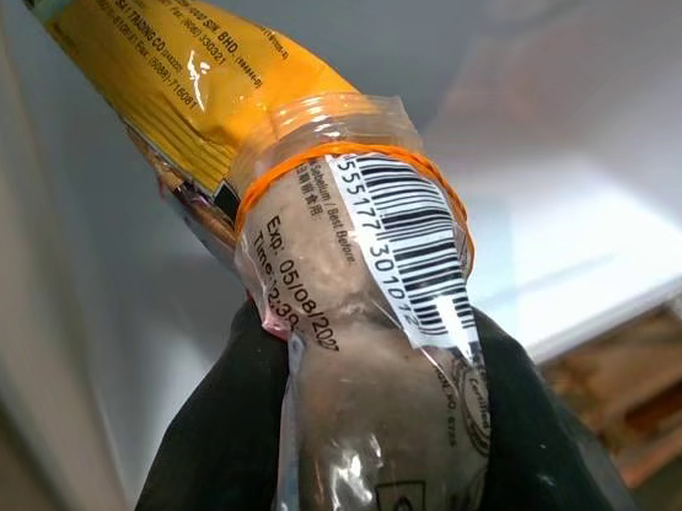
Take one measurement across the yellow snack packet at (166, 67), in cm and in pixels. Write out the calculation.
Physical span ~ 2.7 cm
Edge pixels: (119, 115), (223, 11)
Span in the image = sqrt((223 - 119)**2 + (115 - 11)**2) = 147 px
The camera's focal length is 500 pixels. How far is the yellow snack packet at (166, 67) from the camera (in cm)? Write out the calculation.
Depth = focal length * physical span / span in the image = 500 * 2.7 / 147 = 9.2 cm
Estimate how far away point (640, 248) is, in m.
0.297
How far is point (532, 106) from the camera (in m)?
0.352
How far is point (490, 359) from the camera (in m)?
0.065
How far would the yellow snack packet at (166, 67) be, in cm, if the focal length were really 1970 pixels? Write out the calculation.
Depth = focal length * physical span / span in the image = 1970 * 2.7 / 147 = 36.2 cm
